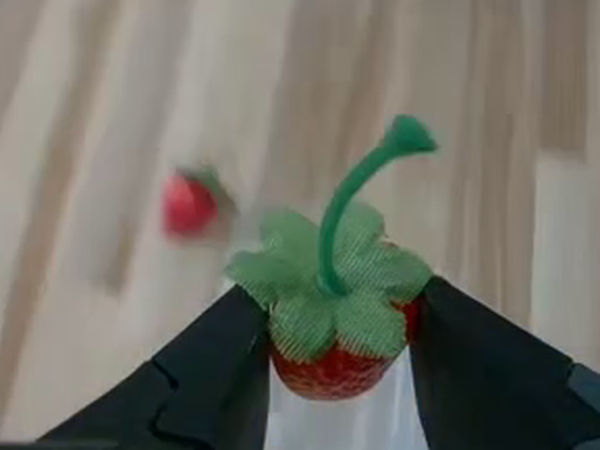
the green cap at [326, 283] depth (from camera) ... 4.0 in.
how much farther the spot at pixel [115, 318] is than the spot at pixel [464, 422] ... 10.0 in.
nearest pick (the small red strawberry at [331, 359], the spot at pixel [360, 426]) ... The small red strawberry at [331, 359].
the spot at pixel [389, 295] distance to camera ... 4.1 in.
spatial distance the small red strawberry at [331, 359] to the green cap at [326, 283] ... 0.5 in.
